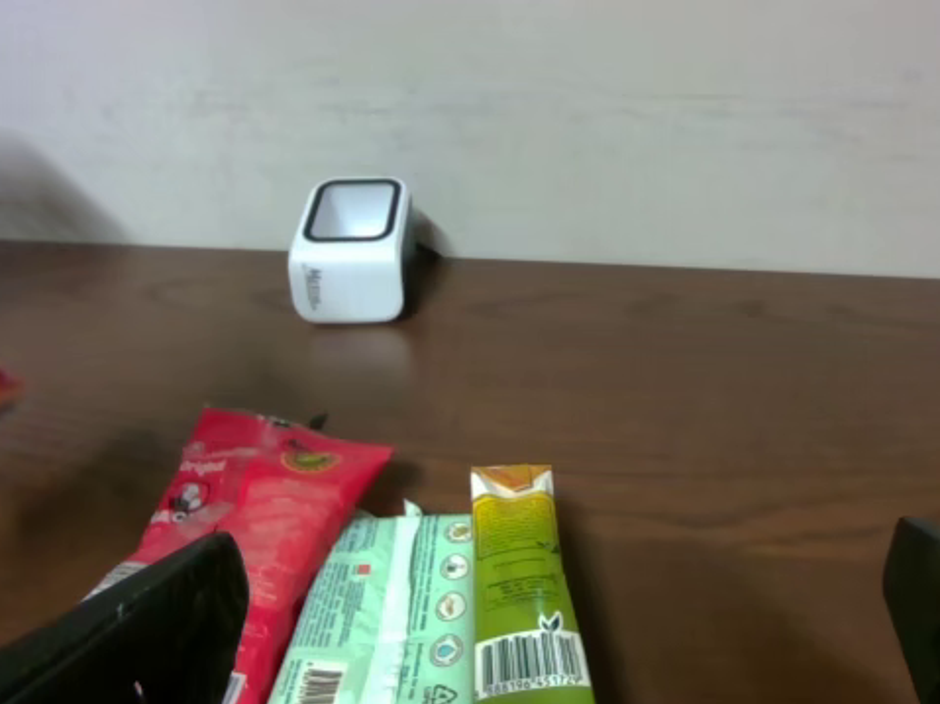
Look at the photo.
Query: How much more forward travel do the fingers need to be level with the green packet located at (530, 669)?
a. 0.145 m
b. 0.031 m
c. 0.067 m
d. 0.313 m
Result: c.
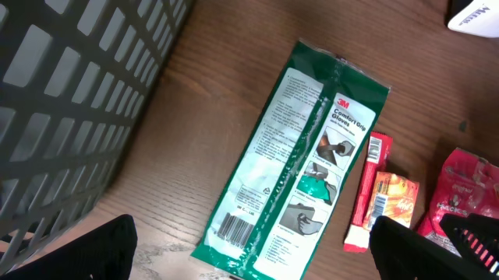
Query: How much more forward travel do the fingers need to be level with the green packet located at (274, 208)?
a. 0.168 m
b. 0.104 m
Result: a.
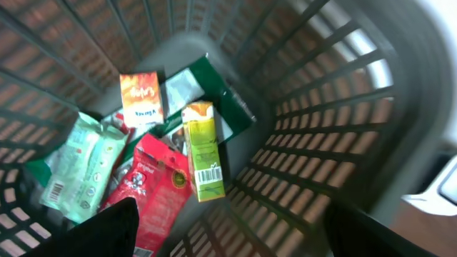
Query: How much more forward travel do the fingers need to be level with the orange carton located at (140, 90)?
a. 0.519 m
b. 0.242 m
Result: b.
